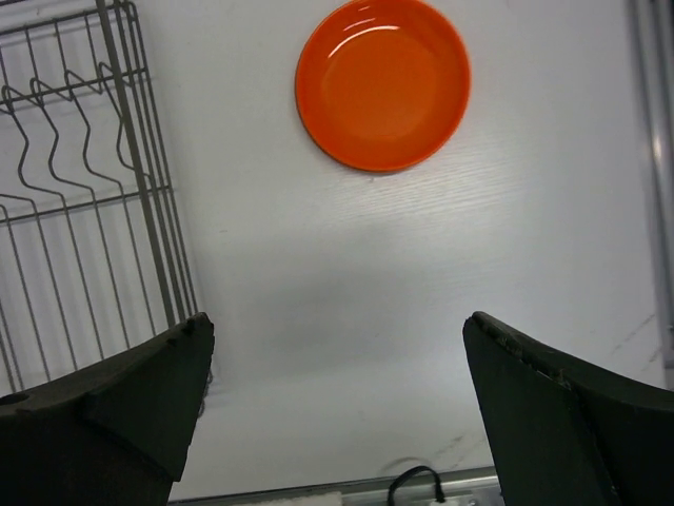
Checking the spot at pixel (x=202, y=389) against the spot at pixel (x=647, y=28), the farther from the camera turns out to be the spot at pixel (x=647, y=28).
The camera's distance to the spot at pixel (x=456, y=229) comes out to 38.5 centimetres.
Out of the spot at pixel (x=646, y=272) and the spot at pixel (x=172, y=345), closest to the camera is the spot at pixel (x=172, y=345).
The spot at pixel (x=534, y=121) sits 37.2 centimetres from the camera.
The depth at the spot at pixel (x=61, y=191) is 40.7 centimetres.
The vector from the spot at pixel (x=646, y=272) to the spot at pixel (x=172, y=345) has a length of 41.9 centimetres.
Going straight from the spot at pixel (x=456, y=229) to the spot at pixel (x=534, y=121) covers 11.9 centimetres.
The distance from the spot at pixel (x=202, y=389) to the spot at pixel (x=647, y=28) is 45.6 centimetres.
